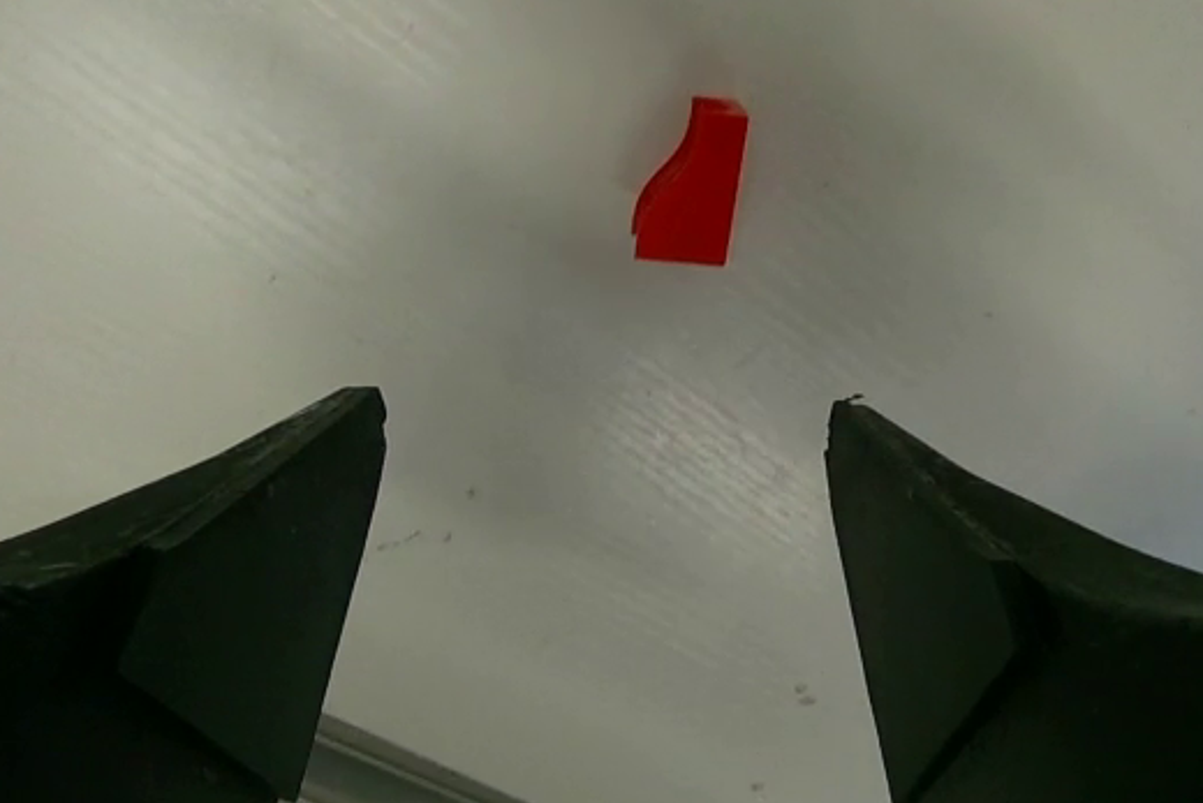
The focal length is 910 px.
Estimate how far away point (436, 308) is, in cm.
20.7
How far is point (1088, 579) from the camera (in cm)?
7.5
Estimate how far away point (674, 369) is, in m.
0.216
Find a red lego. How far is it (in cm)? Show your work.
Pixel: (685, 204)
Opposite edges: (676, 259), (702, 97)
Span in pixels = √((702 - 676)² + (259 - 97)²) = 164 px
Real span ≈ 3.3 cm
Distance = focal length × real span / span in pixels = 910 × 3.3 / 164 = 18.3 cm
